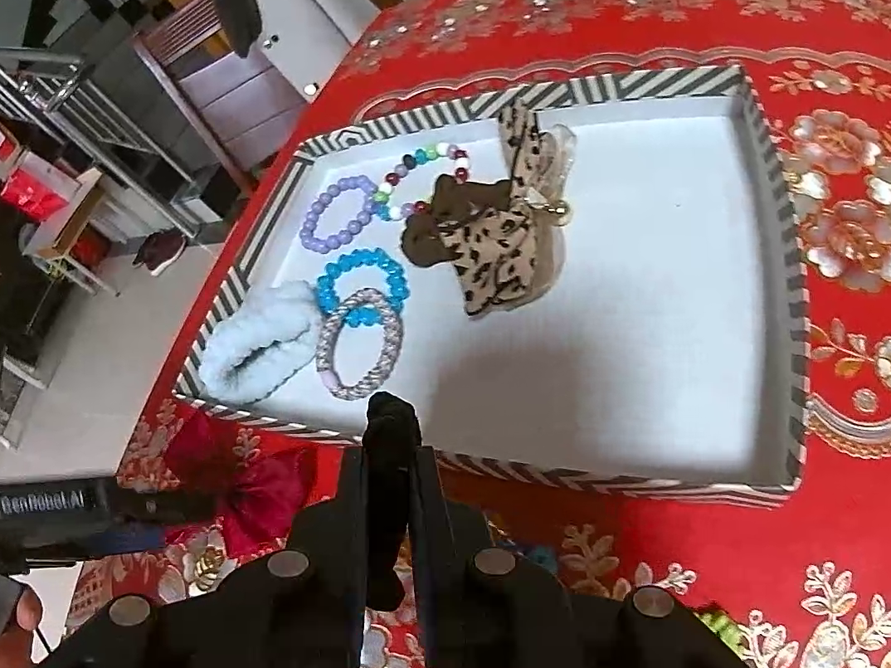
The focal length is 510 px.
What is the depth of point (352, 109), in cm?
46.2
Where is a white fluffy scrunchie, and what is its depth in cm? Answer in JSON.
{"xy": [262, 344], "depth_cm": 29.0}
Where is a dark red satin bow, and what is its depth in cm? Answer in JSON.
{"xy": [262, 494], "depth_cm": 26.3}
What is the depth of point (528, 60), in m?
0.36
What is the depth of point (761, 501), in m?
0.13
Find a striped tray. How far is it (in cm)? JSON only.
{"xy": [659, 374], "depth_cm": 19.3}
